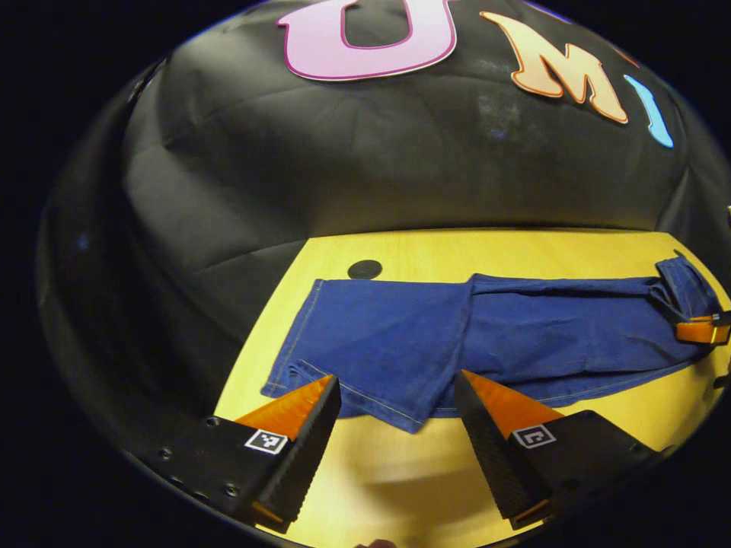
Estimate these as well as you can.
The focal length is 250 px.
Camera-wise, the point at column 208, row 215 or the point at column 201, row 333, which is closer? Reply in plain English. The nearer one is the point at column 208, row 215.
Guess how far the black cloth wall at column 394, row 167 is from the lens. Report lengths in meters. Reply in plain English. Estimated at 0.348 meters.
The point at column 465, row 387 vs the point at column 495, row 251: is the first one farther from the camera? No.
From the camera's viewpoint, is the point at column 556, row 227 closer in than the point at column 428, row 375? No.
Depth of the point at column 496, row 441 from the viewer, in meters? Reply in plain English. I'd estimate 0.064 meters.
